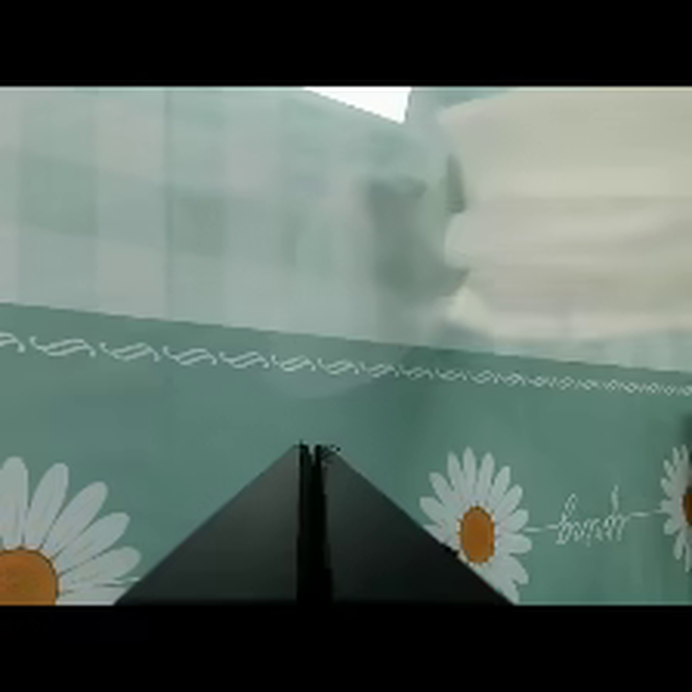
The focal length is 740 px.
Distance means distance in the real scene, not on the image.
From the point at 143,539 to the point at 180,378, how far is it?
0.280 feet

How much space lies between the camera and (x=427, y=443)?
0.502 m

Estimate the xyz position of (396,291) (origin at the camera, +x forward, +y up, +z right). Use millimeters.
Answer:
(507, 45, 51)

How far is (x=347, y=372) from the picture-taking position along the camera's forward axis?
469 mm

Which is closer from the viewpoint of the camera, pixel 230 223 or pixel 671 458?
pixel 230 223

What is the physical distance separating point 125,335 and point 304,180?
16.3cm

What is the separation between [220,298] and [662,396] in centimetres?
47.3

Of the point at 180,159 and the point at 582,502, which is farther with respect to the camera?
the point at 582,502

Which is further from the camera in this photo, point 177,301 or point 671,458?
point 671,458

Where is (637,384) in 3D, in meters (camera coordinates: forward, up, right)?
(0.675, -0.024, 0.287)

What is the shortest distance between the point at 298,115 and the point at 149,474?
0.248 meters

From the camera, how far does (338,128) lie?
498 millimetres

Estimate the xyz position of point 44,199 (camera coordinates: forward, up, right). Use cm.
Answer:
(36.8, 7.9, -13.8)

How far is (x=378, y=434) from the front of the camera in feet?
1.563

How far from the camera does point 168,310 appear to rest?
0.399m

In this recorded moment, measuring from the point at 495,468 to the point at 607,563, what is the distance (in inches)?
5.97

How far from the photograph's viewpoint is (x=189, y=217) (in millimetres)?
417

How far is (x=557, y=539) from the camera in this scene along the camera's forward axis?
0.569m

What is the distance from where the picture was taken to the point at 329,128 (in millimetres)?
493

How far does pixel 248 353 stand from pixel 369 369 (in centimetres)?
9.1

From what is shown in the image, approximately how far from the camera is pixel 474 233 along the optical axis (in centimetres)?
56.8
